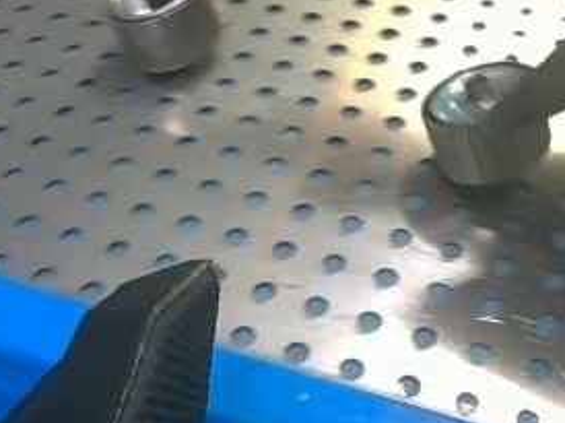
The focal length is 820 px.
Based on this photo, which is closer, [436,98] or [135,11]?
[436,98]

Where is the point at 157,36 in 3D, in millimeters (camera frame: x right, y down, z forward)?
(-41, -59, 273)

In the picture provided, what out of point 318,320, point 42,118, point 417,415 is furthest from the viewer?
point 42,118

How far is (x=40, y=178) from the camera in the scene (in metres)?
0.257

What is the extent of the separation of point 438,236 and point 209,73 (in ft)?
0.347

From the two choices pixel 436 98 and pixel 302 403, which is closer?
pixel 302 403

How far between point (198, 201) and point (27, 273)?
53 millimetres

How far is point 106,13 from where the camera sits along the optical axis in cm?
31.4

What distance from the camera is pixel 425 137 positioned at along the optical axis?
0.256 meters

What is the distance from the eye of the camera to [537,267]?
0.219m

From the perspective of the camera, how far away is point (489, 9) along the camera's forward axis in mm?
299

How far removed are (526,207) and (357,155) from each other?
5.4 centimetres

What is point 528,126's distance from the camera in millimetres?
212

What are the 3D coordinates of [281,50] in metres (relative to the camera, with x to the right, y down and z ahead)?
(0.000, -0.058, 0.291)

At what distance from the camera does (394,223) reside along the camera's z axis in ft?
0.767

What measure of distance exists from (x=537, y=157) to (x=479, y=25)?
88 mm

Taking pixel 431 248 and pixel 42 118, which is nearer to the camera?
pixel 431 248

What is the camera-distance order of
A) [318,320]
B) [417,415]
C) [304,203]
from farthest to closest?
[304,203] → [318,320] → [417,415]

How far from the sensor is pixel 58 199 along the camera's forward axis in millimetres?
251

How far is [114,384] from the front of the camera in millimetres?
73

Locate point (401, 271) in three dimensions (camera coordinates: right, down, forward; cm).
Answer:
(3.3, 1.7, 22.3)

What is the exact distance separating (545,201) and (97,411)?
0.190 m

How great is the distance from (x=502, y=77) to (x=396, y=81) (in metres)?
0.052
